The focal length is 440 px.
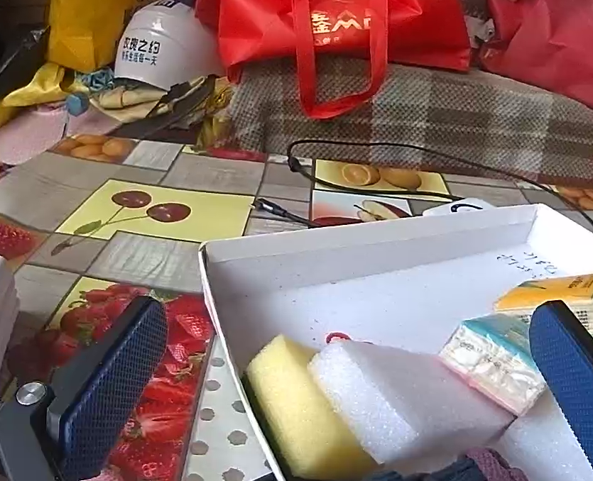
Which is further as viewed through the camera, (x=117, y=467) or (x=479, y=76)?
(x=479, y=76)

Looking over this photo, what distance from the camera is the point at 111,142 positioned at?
505 mm

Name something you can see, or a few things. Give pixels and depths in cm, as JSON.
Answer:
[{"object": "white foam block", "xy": [396, 394], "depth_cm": 14.5}, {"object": "table", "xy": [183, 174], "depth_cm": 45.4}, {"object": "yellow sponge", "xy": [300, 412], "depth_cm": 15.1}, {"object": "white box", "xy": [283, 260], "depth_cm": 26.9}]

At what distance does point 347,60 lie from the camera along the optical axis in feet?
1.861

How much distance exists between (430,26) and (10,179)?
56.9 centimetres

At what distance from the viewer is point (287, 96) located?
61.4 centimetres

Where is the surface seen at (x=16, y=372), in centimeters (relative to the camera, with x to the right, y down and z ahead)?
(-15.3, 7.6, 19.6)

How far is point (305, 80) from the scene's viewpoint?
22.46 inches

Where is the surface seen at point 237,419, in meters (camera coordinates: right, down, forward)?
(-0.030, 0.087, 0.199)

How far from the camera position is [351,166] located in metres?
0.518

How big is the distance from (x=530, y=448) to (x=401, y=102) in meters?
0.536

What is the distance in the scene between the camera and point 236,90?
0.621 meters

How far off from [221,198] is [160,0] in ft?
1.628

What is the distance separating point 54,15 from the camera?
2.059 feet

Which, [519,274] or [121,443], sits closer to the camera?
[121,443]

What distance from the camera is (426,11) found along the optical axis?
52.6 cm

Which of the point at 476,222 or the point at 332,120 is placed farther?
the point at 332,120

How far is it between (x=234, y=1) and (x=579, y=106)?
549mm
